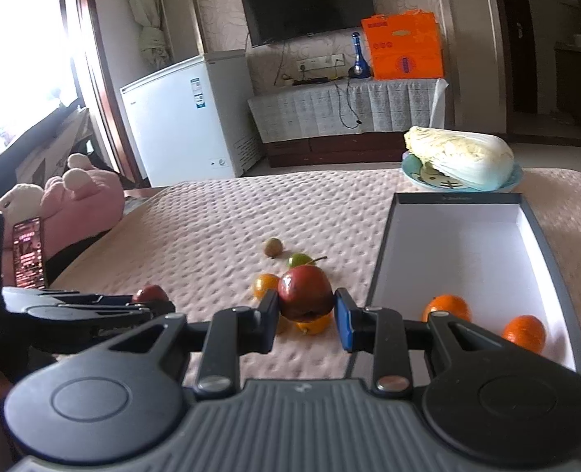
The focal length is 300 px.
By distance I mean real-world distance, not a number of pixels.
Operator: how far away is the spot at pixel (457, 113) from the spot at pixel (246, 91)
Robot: About 149.2 cm
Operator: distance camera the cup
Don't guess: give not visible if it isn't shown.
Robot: not visible
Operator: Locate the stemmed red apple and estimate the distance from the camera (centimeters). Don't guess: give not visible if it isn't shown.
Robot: (305, 291), 13.6 cm
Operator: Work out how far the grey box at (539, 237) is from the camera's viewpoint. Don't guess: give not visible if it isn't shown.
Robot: About 23.9 cm
